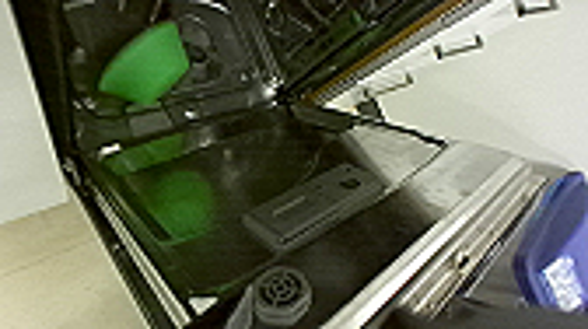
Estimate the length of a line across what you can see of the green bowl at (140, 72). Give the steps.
True size ≈ 20.2 cm
Edge pixels: (116, 92), (181, 40)
Size in pixels = √((181 − 116)² + (92 − 40)²) = 83 px
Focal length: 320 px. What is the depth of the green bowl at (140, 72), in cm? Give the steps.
Depth = focal length × true size / size in pixels = 320 × 20.2 / 83 = 77.9 cm
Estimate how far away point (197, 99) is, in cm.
83.0
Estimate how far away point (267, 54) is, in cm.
88.9
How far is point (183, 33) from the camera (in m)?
0.82
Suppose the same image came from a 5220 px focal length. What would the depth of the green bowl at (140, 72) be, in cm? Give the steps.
Depth = focal length × true size / size in pixels = 5220 × 20.2 / 83 = 1270.4 cm
